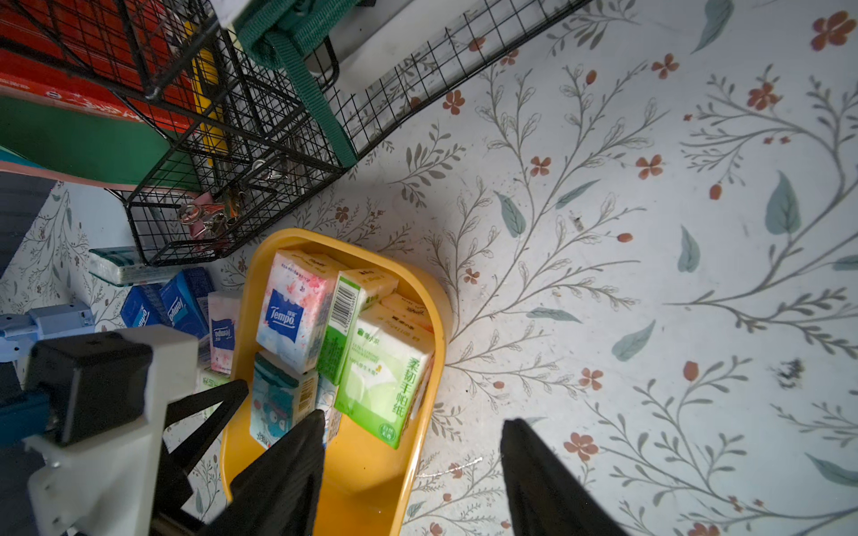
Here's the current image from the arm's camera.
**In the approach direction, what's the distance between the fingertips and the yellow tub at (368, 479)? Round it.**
Approx. 10 cm

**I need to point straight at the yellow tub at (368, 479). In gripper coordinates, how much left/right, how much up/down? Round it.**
Left: 5 cm, down: 21 cm

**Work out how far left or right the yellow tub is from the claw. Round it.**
Left: 5 cm

